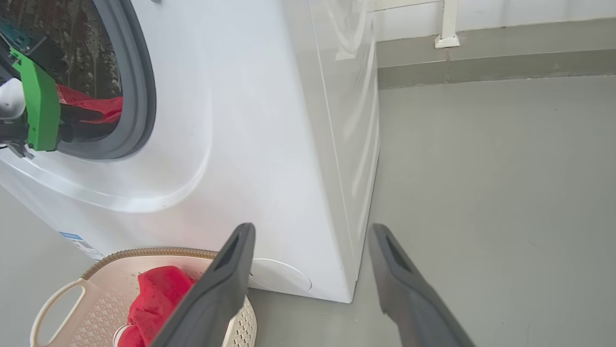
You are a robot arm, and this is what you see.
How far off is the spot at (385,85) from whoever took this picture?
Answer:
approx. 862 mm
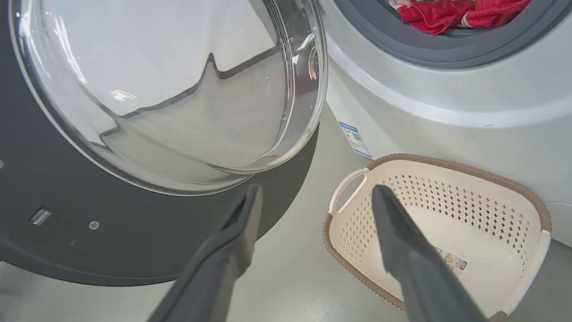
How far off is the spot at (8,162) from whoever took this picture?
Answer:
approx. 182 mm
